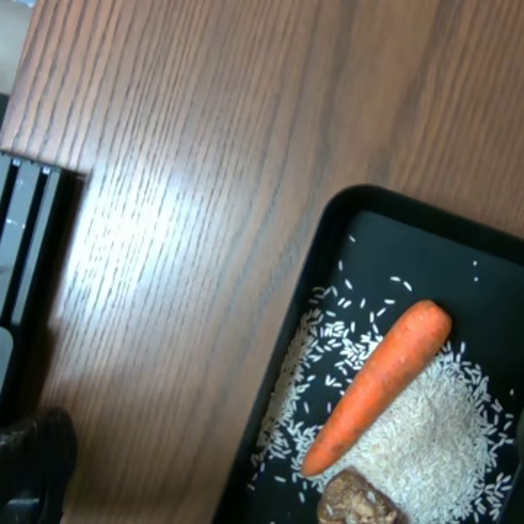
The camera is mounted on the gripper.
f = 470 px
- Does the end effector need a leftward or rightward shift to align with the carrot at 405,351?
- The carrot at 405,351? right.
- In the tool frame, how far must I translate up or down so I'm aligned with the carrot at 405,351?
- It's 3.8 in down.
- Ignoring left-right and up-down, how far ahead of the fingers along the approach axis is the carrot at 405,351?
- That'd be 6.1 in.
